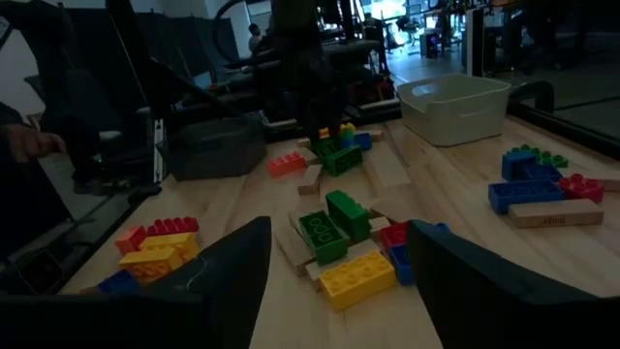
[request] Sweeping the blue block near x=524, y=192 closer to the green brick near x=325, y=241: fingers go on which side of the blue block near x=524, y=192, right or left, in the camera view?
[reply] Right
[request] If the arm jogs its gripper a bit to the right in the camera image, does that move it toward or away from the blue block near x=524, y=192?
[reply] Toward
